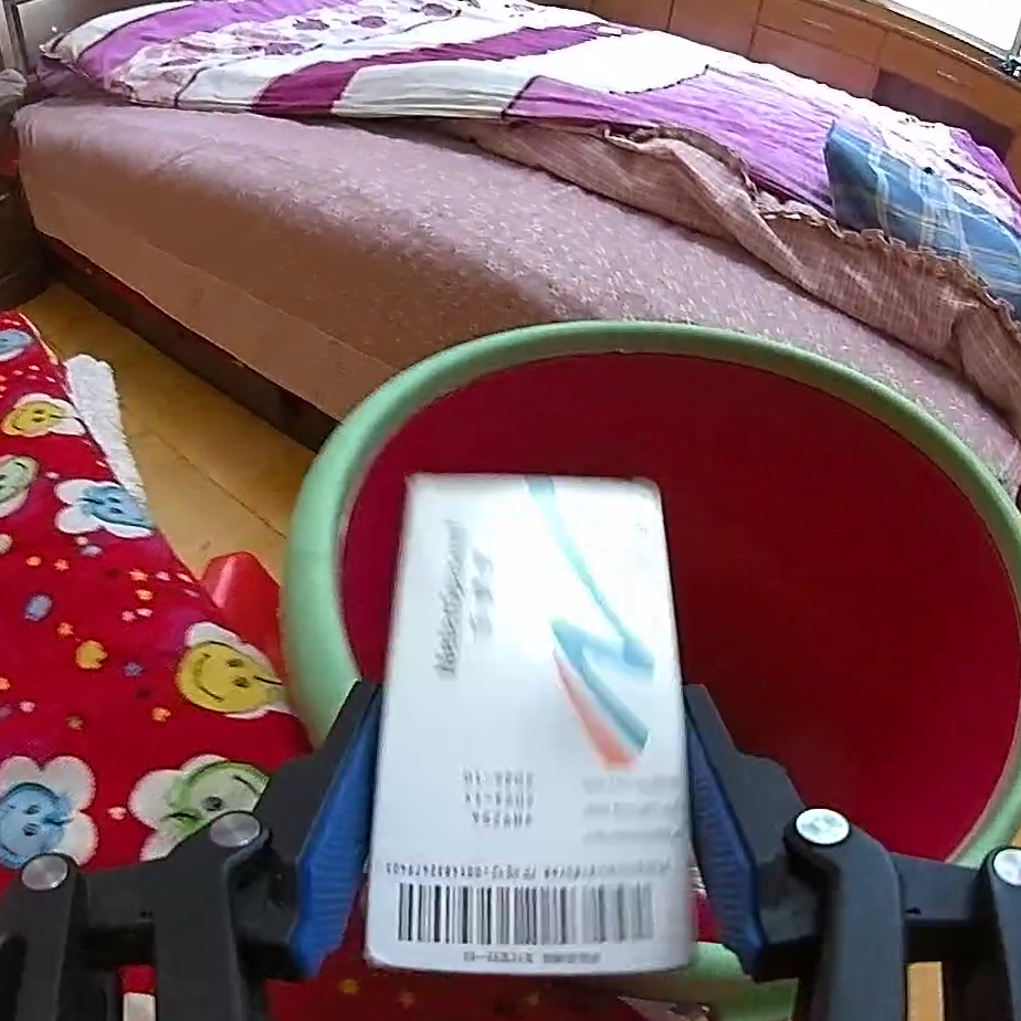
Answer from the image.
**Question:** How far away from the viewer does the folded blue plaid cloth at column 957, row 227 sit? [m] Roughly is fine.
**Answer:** Around 0.50 m.

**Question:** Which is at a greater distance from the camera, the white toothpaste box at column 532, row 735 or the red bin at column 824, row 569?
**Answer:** The red bin.

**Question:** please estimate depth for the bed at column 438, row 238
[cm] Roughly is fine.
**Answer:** Around 62 cm.

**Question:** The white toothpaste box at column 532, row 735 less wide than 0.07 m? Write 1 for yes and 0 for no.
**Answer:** 1

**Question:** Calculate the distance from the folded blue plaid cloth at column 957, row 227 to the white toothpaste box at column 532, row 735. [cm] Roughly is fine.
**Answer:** Around 64 cm.

